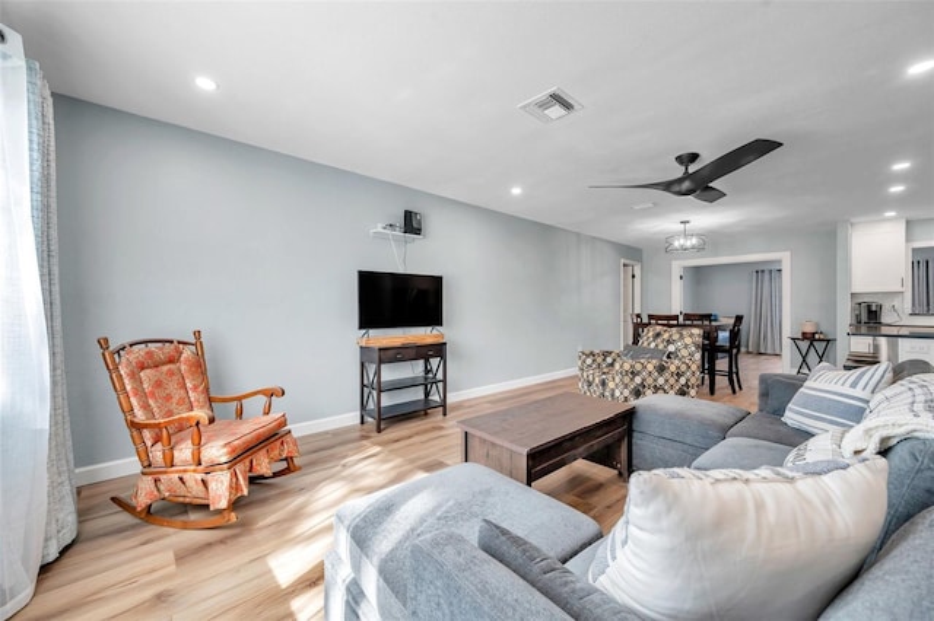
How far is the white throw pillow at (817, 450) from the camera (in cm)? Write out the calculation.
Edges: (783, 462), (842, 455)
Real size ≈ 19.8 cm
Apparent size = √((842 - 783)² + (462 - 455)²) = 59 px
Focal length ≈ 390 px
Distance = focal length · real size / apparent size = 390 · 19.8 / 59 = 130.9 cm
